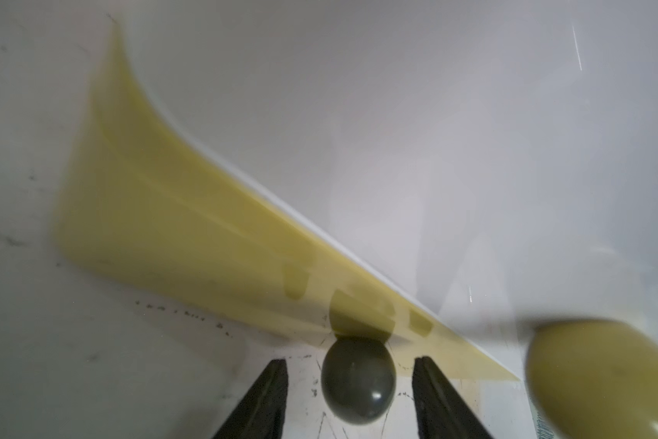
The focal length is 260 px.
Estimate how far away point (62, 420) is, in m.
0.064
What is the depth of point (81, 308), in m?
0.071
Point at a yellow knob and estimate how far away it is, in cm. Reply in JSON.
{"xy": [610, 381], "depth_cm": 4.9}
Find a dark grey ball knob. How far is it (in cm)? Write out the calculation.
Pixel: (360, 381)
Edge pixels: (321, 380), (396, 380)
Span in the image = 396 - 321 = 75 px
Actual span ≈ 2.7 cm
Depth = focal length · actual span / span in the image = 260 · 2.7 / 75 = 9.4 cm
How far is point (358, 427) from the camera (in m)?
0.139
